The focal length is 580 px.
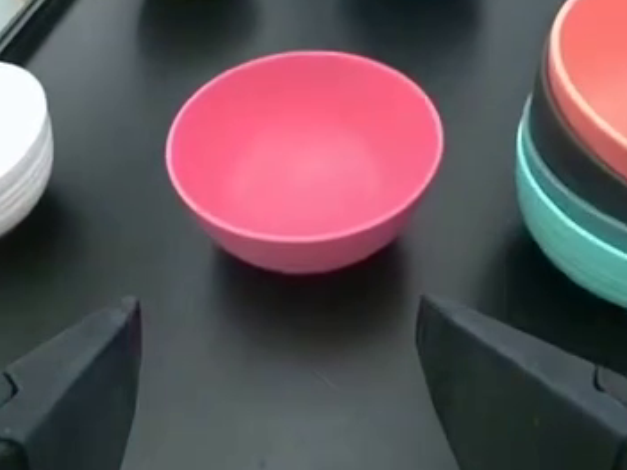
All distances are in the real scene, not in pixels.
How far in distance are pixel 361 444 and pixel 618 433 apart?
23.6 centimetres

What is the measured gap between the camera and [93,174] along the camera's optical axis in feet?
1.334

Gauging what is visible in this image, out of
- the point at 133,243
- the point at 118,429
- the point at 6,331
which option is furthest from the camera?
the point at 133,243

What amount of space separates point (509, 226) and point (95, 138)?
0.989ft

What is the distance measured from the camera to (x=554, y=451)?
0.074m

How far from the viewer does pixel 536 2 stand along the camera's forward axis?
0.511 m

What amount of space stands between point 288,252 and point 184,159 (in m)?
0.092

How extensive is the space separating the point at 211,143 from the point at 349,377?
0.524 feet

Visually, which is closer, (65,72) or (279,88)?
(279,88)

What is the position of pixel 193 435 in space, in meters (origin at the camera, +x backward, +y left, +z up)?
(-0.289, 0.061, -0.102)

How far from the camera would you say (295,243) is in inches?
10.62

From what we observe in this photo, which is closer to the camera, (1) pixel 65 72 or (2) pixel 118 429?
(2) pixel 118 429

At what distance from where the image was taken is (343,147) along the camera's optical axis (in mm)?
372

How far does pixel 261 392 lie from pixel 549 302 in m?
0.163

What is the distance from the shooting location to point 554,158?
267 millimetres

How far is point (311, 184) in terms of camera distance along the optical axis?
1.205 ft

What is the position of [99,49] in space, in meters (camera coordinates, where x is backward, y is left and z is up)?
(-0.506, 0.197, 0.171)

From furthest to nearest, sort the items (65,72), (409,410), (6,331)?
(65,72)
(6,331)
(409,410)

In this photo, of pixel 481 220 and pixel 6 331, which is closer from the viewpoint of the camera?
pixel 6 331

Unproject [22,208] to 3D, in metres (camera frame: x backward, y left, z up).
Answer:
(-0.344, 0.184, 0.017)

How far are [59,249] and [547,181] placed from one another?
11.32 inches

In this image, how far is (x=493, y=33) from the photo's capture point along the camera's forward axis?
48.7 cm

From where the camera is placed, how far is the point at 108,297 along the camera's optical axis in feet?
1.119
